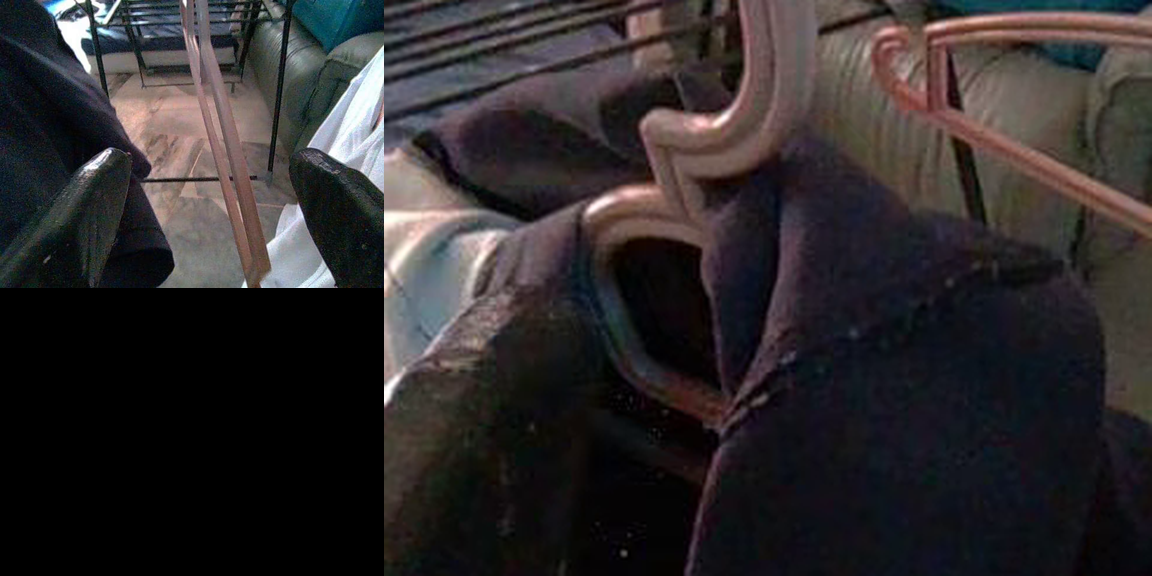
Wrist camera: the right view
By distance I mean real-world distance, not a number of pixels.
How far does the spot at x=410, y=317 sit from the spot at x=457, y=385? Answer: 9.8 cm
Compare the spot at x=464, y=218 with the spot at x=535, y=492: which one is closer to the camera? Answer: the spot at x=535, y=492
Tell me if the spot at x=457, y=385 is nearer to the camera than 15 cm. Answer: yep
For this image, is the spot at x=450, y=455 less than 4 cm away from the camera? Answer: nope
Checking: how far is the spot at x=910, y=574 from my camera right now? Answer: 9.2 cm
distance from camera to the spot at x=410, y=317? Answer: 16.8 cm
Work out how far the spot at x=764, y=90 is from the camera's viewpoint. Answer: 10.2 cm
